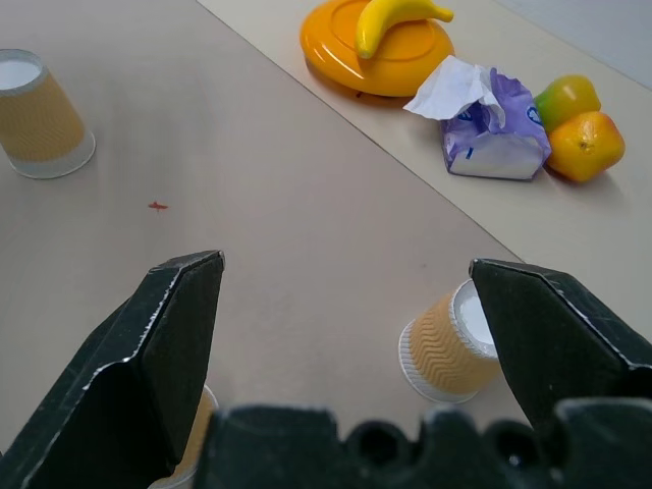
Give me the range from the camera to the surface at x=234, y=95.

45.8 cm.

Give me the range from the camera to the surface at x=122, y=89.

43.9 cm.

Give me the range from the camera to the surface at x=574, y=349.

6.6 cm.

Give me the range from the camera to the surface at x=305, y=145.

42.6 cm.

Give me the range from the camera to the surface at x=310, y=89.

48.0 cm.

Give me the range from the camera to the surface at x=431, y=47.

47.0 cm.

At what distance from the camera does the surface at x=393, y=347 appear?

31.7 cm.

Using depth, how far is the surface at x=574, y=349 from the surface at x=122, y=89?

49.2 cm.

